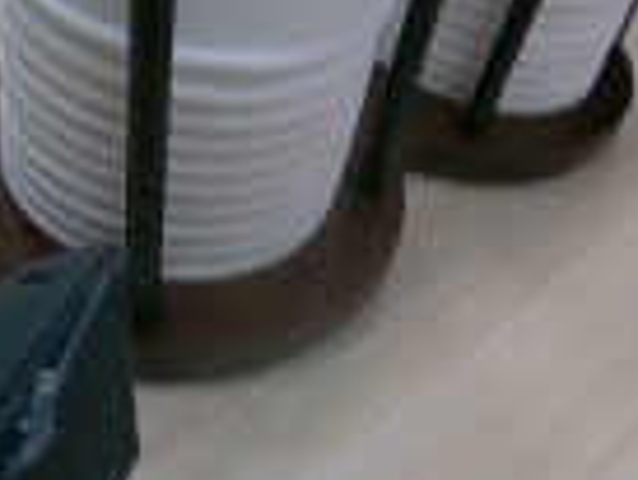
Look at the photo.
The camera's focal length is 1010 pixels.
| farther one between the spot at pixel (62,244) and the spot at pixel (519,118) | the spot at pixel (519,118) |
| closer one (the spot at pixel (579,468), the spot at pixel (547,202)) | the spot at pixel (579,468) |
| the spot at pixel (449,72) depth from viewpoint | 25.4 cm |
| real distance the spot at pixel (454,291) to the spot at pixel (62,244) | 8.7 cm |
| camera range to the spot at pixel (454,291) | 23.0 cm |
